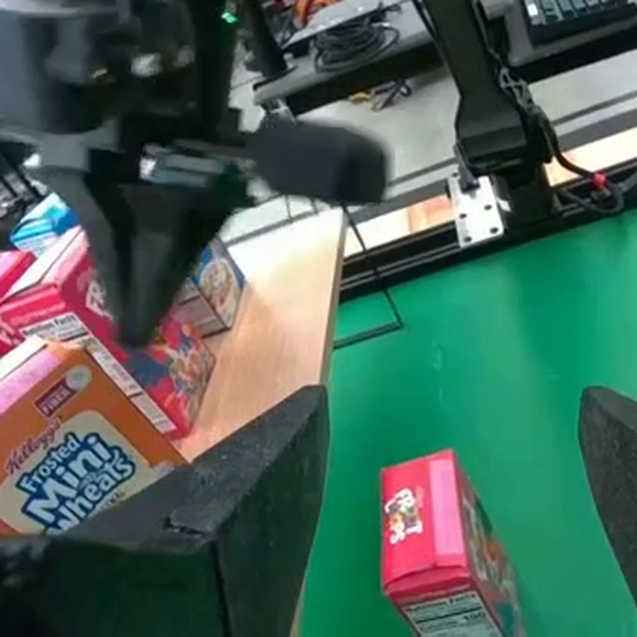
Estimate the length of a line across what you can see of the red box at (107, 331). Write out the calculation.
Physical size ~ 12.4 cm
Edges: (32, 266), (195, 409)
Size in the image = sqrt((195 - 32)**2 + (409 - 266)**2) = 217 px
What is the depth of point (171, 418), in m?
0.36
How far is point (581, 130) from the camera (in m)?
2.56
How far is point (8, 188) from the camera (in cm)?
389.7
